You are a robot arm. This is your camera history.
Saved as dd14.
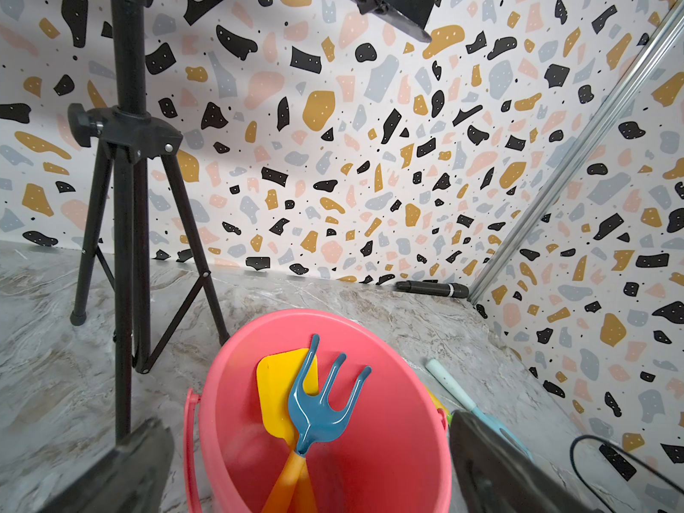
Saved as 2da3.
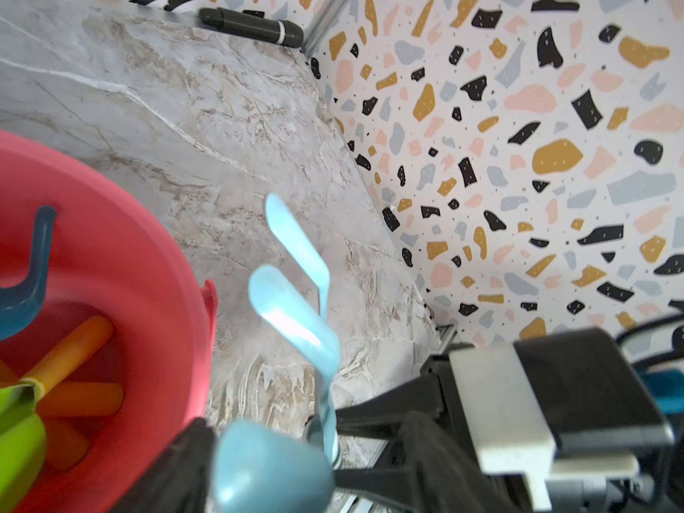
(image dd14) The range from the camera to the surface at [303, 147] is 54.1 cm.
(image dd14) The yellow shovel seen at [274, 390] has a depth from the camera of 30.2 cm.
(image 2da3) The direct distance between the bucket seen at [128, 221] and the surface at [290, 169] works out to 37.7 cm.
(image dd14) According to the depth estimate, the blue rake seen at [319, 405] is 30.7 cm from the camera.
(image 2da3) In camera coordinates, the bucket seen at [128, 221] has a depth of 15.4 cm.
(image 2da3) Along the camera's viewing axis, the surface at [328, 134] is 62.0 cm out.
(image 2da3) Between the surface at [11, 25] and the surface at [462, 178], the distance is 69.5 cm.
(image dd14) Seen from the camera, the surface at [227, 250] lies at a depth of 59.1 cm.
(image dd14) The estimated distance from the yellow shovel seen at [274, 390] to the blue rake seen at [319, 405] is 5.1 cm.
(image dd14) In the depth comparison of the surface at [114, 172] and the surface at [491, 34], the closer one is the surface at [114, 172].
